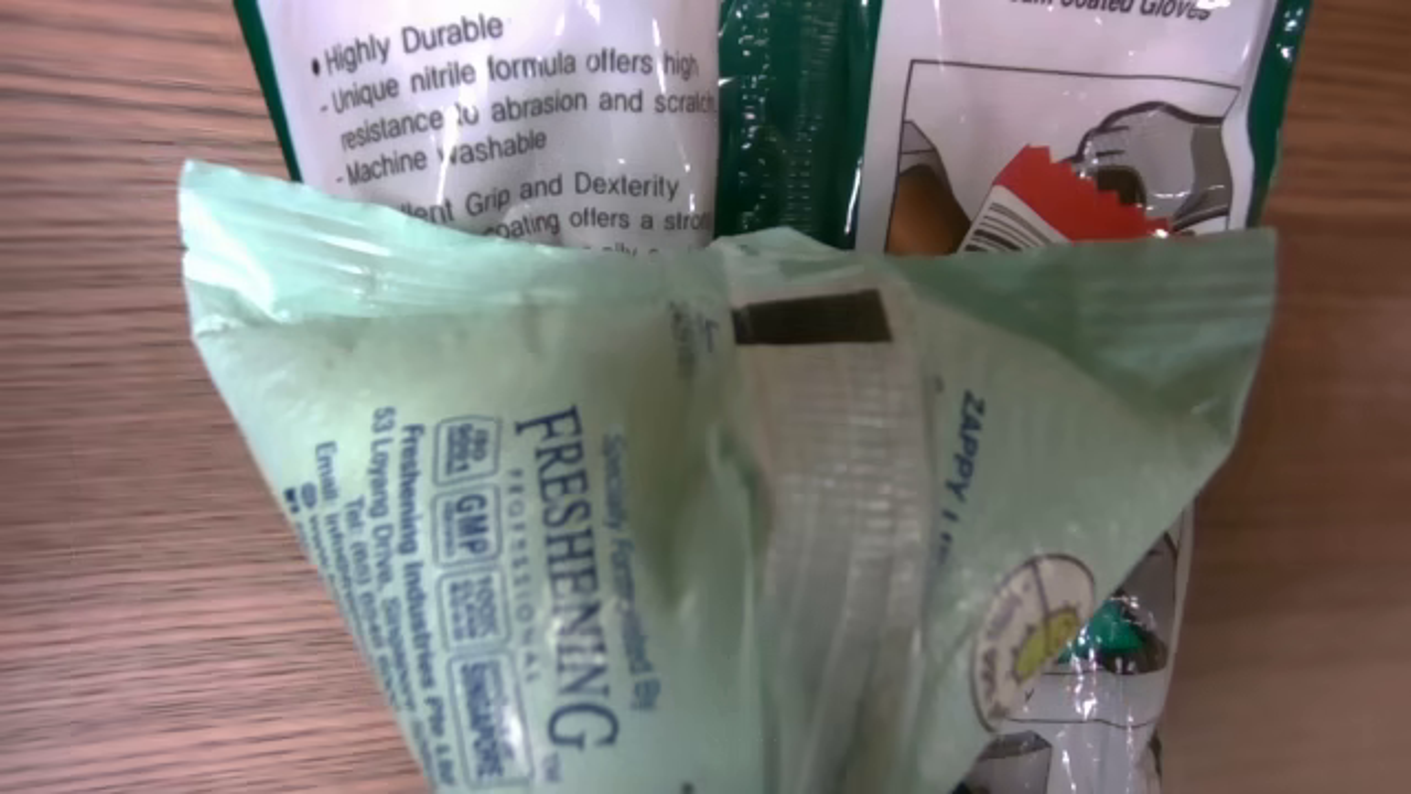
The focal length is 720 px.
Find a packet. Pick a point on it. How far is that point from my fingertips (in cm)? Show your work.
Where the fingertips would meet: at (699, 652), depth ≈ 9.5 cm
Packet: at (508, 117), depth ≈ 8.4 cm
Forward = object depth − fingertip depth = 8.4 − 9.5 = -1.1 cm
Right of the fingertips ≈ -2.2 cm
Down from the fingertips ≈ -6.7 cm
Distance = √(forward² + right² + down²) = √((-1.1)² + (-2.2)² + (-6.7)²) = 7.1 cm
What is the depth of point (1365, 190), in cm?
12.4
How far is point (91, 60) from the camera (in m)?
0.086
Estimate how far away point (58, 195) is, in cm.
8.8
